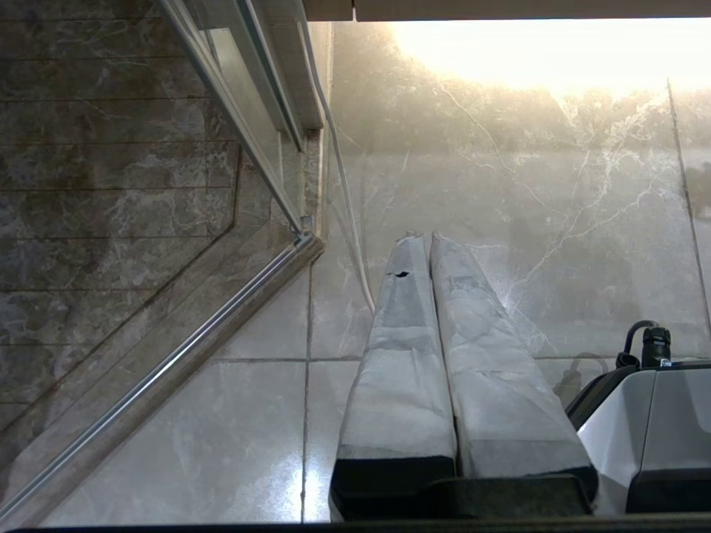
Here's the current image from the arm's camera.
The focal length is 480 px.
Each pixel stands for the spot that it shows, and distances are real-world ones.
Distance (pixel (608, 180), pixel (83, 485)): 0.885 m
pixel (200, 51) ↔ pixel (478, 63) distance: 0.602 m
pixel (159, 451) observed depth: 0.676 m
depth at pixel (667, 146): 0.748 m
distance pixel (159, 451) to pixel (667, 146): 0.896 m
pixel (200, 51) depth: 0.336 m
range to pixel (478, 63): 0.811 m
